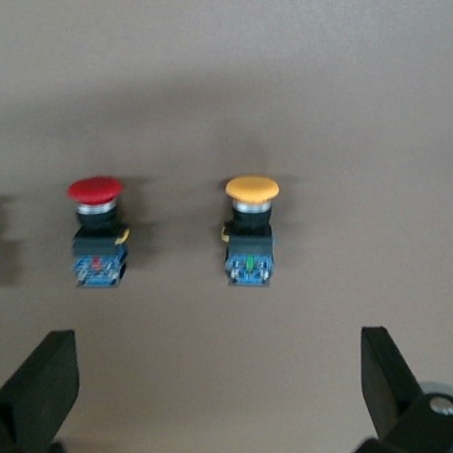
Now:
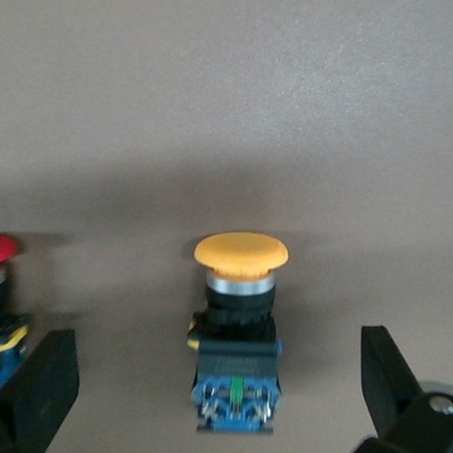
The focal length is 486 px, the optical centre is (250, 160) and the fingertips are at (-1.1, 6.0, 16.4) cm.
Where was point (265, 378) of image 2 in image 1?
[265, 256]
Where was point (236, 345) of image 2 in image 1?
[249, 238]
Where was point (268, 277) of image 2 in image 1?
[268, 202]
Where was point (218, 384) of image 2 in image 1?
[239, 259]
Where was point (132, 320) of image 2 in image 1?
[188, 226]
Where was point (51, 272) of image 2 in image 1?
[139, 199]
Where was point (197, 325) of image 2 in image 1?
[227, 228]
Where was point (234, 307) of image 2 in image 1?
[248, 219]
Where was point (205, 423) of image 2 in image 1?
[232, 281]
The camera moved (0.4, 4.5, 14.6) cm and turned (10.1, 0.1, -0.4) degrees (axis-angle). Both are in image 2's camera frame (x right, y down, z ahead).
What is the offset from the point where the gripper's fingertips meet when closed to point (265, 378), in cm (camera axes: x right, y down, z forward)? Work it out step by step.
In image 1: (265, 256)
Lens distortion: small
With the camera's turn undone = (265, 256) rotated by (-10.1, -0.1, 0.4) degrees = (264, 349)
Parallax in y = 349 − 378 = -29 px
Pixels from centre = 349 − 160 = 189 px
Depth = (focal length × move down − pixels from centre × move ahead) ÷ parallax = (486 × 4.5 − 189 × 14.6) ÷ (-29) = (2187 − 2759.4) ÷ (-29) = -572.4 ÷ (-29) = 19.7 cm
Right of the camera = (x − centre x) × depth ÷ focal length = (265 − 250) × 19.7 ÷ 486 = 0.6 cm
Down from the camera = (y − centre y) × depth ÷ focal length = (378 − 160) × 19.7 ÷ 486 = 8.8 cm
Offset = (right, down, depth) − fingertips = (0.6, 8.8, 19.7) − (-1.1, 6.0, 16.4) = (1.7, 2.8, 3.3) cm
Between the fingers? no
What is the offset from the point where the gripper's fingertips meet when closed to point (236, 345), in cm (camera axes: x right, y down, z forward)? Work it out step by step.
In image 1: (249, 238)
Lens distortion: small, but the shift is too small to rely on once the turn is undone
Depth ≈ 19.9 cm
Right of the camera = (x − centre x) × depth ÷ focal length = (236 − 250) × 19.9 ÷ 486 = -0.6 cm
Down from the camera = (y − centre y) × depth ÷ focal length = (345 − 160) × 19.9 ÷ 486 = 7.6 cm
Offset = (right, down, depth) − fingertips = (-0.6, 7.6, 19.9) − (-1.1, 6.0, 16.4) = (0.5, 1.6, 3.5) cm
Between the fingers? no
